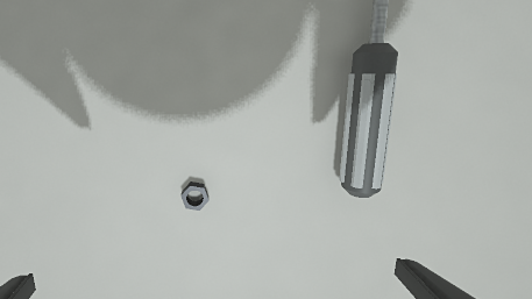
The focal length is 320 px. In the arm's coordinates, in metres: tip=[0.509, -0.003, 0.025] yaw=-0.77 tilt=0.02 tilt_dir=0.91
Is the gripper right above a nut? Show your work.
Nut: pixel (194, 204)
Going straight down, the gripper lands at: (213, 182)
Error right in the image ≈ -0.007 m
Error up in the image ≈ -0.008 m
Image right, in the arm's axes = (cos(yaw), sin(yaw)) = (cos(-0.77), sin(-0.77)) = (0.718, -0.696)
Image up, in the arm's axes = (-sin(yaw), cos(yaw)) = (0.696, 0.718)
Move = error right × image right + error up × image up = -0.007 × (0.718, -0.696) + (-0.008) × (0.696, 0.718) = (-0.011, -0.001) m
New position = tip + move = (0.509, -0.003) + (-0.011, -0.001) = (0.498, -0.004) m
Distance to move = √((-0.011)² + (-0.001)²) = 0.011 m
Lined up (within 0.02 m)? 0.011 < 0.02, so yes
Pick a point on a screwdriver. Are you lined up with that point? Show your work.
Screwdriver: pixel (370, 92)
Going straight down, the gripper lands at: (213, 182)
Error right in the image ≈ 0.054 m
Error up in the image ≈ 0.035 m
Image right, in the arm's axes = (cos(yaw), sin(yaw)) = (cos(-0.77), sin(-0.77)) = (0.718, -0.696)
Image up, in the arm's axes = (-sin(yaw), cos(yaw)) = (0.696, 0.718)
Move = error right × image right + error up × image up = 0.054 × (0.718, -0.696) + 0.035 × (0.696, 0.718) = (0.063, -0.012) m
New position = tip + move = (0.509, -0.003) + (0.063, -0.012) = (0.572, -0.015) m
Distance to move = √(0.063² + (-0.012)²) = 0.064 m
Lined up (within 0.02 m)? 0.064 ≥ 0.02, so no
